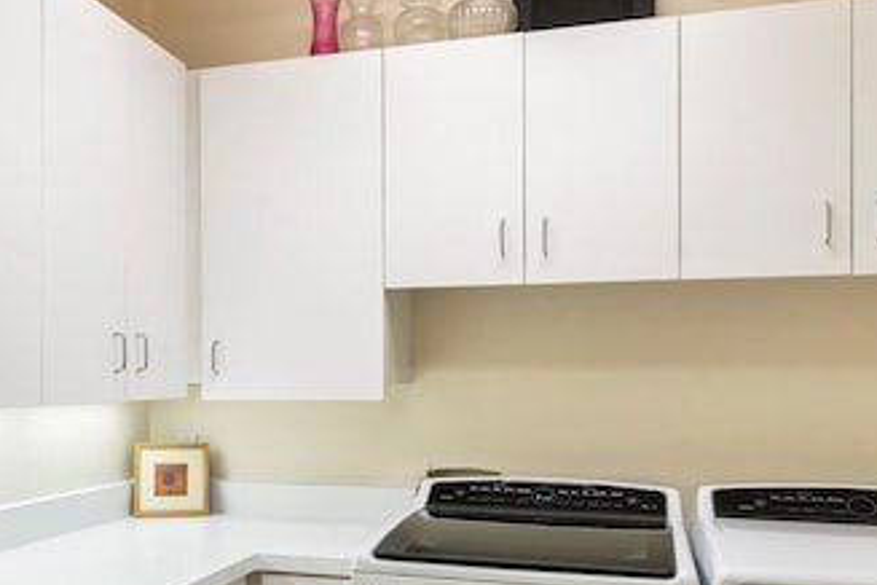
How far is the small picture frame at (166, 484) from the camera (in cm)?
265.2
